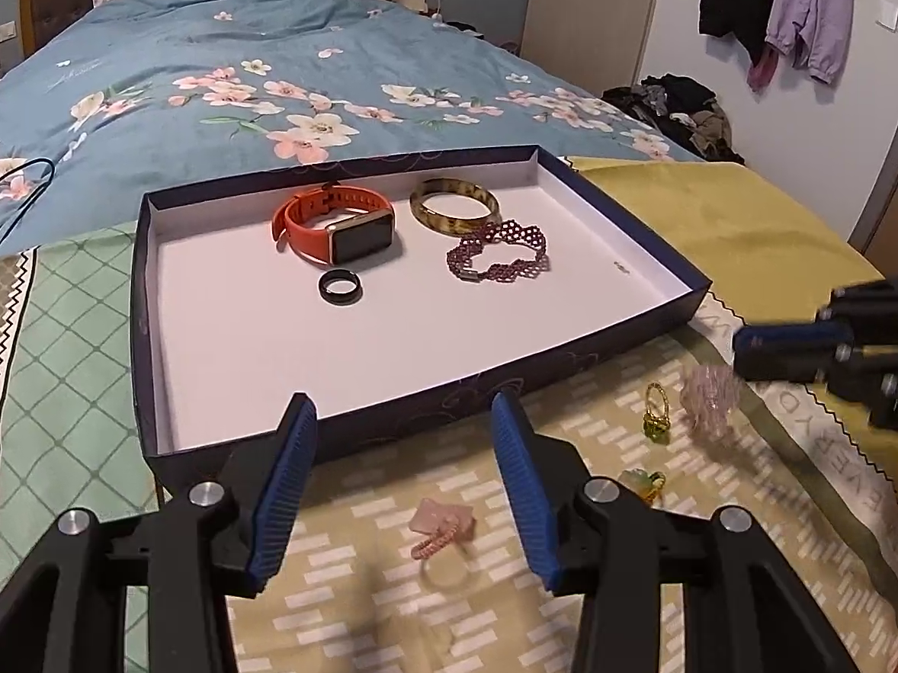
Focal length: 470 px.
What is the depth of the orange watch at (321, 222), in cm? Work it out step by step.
True span ≈ 7.3 cm
Endpoints: (274, 216), (392, 232)
Apparent span = √((392 − 274)² + (232 − 216)²) = 119 px
Distance = focal length × true span / apparent span = 470 × 7.3 / 119 = 28.8 cm
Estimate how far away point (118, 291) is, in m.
0.234
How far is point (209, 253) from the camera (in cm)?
26.5
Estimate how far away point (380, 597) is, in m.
0.133
